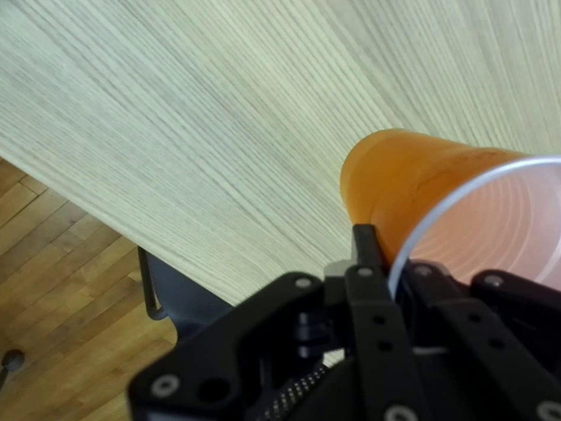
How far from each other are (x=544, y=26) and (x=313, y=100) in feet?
0.648

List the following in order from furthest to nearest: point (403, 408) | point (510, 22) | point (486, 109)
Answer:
point (486, 109), point (510, 22), point (403, 408)

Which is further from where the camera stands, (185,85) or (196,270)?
(196,270)

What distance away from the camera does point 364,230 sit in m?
0.158

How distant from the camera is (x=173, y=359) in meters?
0.094

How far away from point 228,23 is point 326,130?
0.117m

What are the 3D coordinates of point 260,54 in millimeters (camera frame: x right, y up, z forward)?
(-14, 116, 324)

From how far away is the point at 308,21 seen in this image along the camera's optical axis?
316 millimetres

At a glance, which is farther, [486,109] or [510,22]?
[486,109]

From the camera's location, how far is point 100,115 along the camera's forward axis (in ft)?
1.085

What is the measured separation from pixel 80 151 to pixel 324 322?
28.8 cm

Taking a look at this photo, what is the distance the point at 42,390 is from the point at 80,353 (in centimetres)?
28.4

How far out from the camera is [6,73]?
0.304 m

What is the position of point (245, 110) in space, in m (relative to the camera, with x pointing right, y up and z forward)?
(-0.028, 0.080, 0.347)

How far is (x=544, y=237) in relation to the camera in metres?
0.190

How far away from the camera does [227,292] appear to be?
0.454 metres

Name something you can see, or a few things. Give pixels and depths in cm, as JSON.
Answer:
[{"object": "orange cup", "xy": [414, 181], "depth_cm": 15.8}]

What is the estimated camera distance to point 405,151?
18.9 cm
